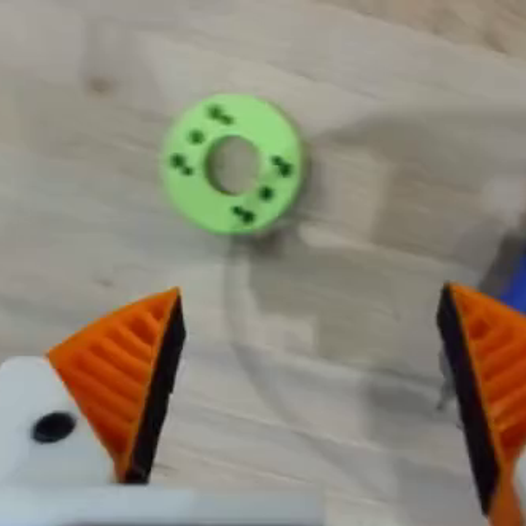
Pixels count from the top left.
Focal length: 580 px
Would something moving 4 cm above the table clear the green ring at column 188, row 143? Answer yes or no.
yes
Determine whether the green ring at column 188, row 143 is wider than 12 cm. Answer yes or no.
no
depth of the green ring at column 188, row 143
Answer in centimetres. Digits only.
36.6
